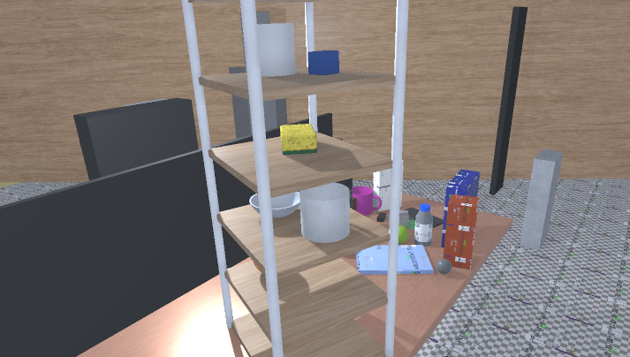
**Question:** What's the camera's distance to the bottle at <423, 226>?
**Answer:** approximately 1195 millimeters

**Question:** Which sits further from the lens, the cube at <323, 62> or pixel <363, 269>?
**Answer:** pixel <363, 269>

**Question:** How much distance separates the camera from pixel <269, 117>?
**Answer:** approximately 2888 millimeters

